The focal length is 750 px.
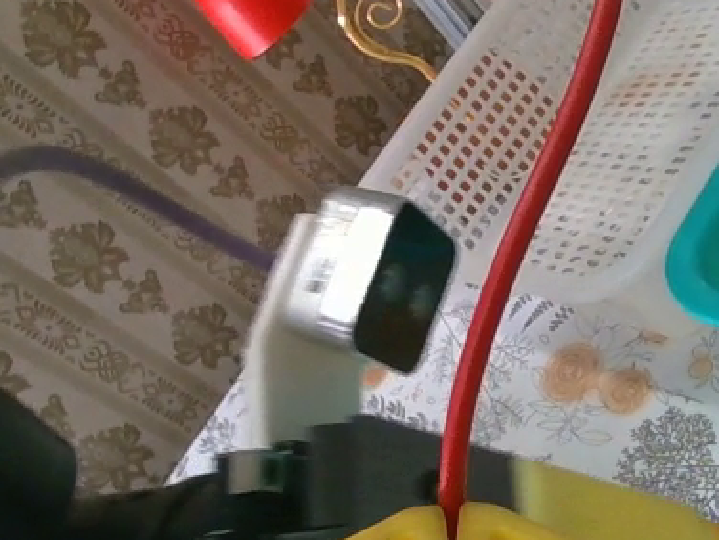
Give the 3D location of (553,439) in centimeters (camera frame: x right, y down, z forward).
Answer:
(10.8, 9.4, 40.7)

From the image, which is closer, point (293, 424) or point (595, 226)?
point (293, 424)

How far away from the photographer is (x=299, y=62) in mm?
791

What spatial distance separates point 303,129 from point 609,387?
19.48 inches

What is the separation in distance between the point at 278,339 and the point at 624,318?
0.936 ft

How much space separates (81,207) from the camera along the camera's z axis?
70.2cm

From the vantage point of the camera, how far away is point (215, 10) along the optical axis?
2.085 ft

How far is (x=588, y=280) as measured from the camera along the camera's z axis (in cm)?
31.2

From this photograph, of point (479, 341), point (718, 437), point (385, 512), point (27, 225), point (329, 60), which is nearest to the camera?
point (479, 341)

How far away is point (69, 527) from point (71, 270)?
0.548m

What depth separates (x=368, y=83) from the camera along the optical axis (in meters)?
0.834

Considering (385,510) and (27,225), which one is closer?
(385,510)

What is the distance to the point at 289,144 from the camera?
0.796 metres

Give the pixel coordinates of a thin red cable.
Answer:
[574, 129]

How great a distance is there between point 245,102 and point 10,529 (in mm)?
633

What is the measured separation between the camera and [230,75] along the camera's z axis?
757mm

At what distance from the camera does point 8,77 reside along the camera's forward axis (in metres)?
0.660

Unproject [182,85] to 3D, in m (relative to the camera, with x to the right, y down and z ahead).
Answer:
(-0.167, -0.177, 0.734)
